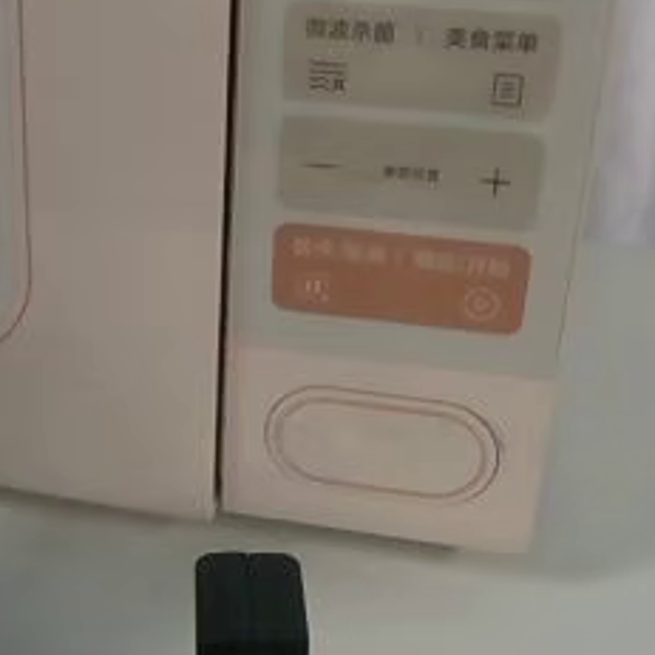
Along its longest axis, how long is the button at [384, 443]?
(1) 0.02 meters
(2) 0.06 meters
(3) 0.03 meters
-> (2) 0.06 meters
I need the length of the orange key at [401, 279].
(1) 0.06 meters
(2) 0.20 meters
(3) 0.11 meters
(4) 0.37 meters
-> (1) 0.06 meters
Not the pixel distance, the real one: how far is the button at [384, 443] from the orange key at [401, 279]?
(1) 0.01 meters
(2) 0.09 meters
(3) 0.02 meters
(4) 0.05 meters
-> (4) 0.05 meters
